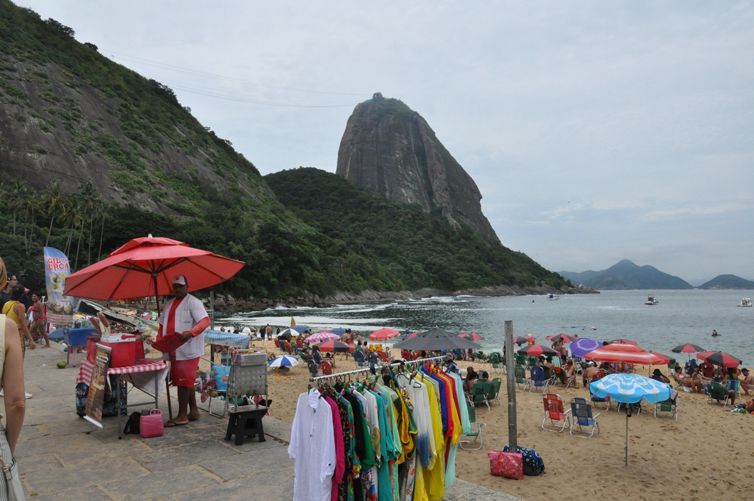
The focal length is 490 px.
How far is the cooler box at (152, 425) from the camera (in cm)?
501.6
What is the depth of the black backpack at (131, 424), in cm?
516.4
